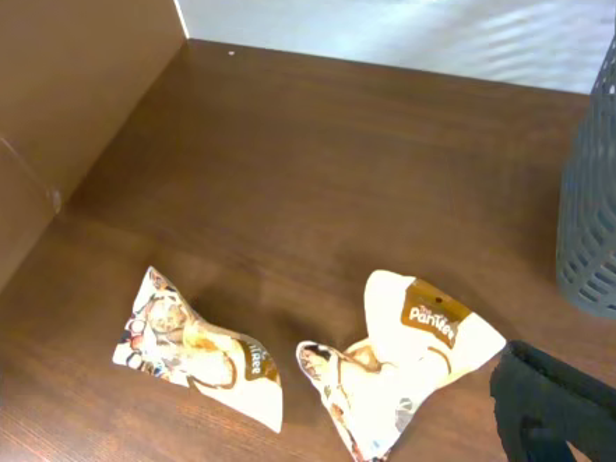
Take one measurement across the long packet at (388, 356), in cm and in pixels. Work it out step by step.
Real size ≈ 17.6 cm
Edge pixels: (330, 413), (451, 297)
Size in the image = √((451 - 330)² + (413 - 297)²) = 168 px
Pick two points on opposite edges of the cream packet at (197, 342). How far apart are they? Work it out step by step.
Real size ≈ 18.3 cm
Edge pixels: (131, 314), (279, 378)
Size in the image = √((279 - 131)² + (378 - 314)²) = 161 px
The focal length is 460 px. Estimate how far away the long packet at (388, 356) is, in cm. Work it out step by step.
Depth = focal length · real size / size in the image = 460 · 17.6 / 168 = 48.2 cm
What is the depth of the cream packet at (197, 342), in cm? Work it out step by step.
Depth = focal length · real size / size in the image = 460 · 18.3 / 161 = 52.3 cm
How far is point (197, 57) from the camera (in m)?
0.849
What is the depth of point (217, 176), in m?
0.681
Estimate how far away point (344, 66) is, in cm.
77.0
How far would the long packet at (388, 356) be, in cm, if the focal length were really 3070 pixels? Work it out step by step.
Depth = focal length · real size / size in the image = 3070 · 17.6 / 168 = 321.6 cm
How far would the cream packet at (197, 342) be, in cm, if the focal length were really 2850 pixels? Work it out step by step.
Depth = focal length · real size / size in the image = 2850 · 18.3 / 161 = 323.9 cm
